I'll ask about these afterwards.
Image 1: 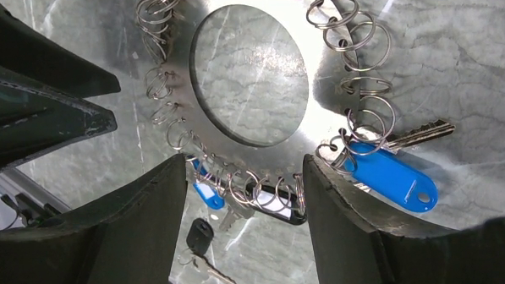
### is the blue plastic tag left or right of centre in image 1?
right

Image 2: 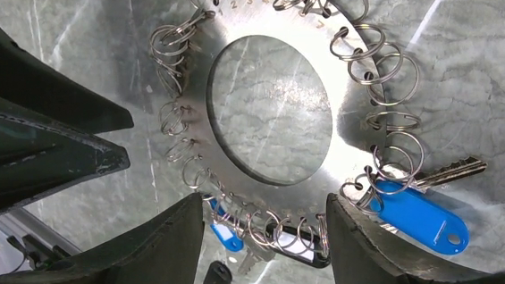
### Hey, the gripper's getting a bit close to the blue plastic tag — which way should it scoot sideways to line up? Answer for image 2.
right

